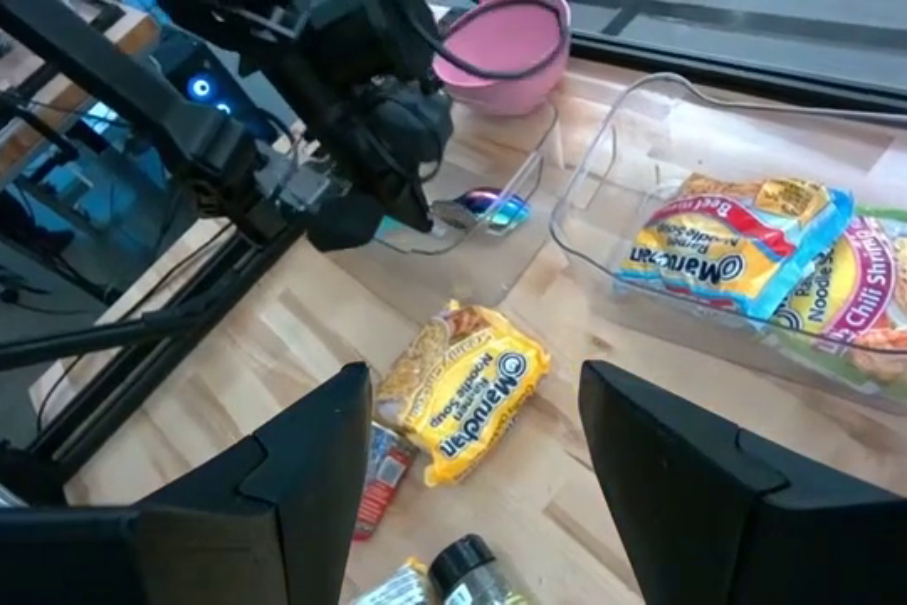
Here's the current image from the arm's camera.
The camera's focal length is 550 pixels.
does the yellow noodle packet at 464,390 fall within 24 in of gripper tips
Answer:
Yes.
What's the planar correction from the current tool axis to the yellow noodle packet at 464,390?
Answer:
0.4 in to the right and 5.8 in down.
